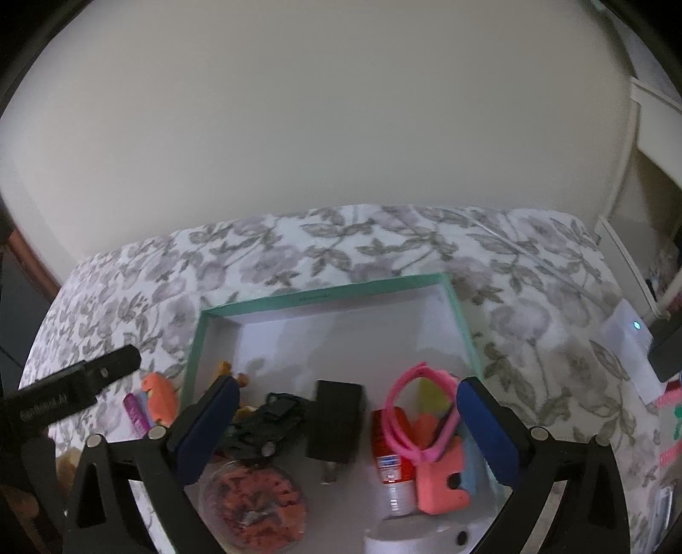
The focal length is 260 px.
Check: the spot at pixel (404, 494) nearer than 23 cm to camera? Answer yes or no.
Yes.

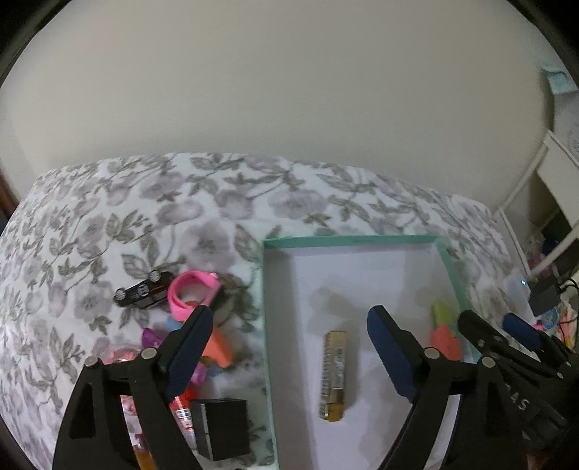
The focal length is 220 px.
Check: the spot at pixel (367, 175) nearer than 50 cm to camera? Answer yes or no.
Yes.

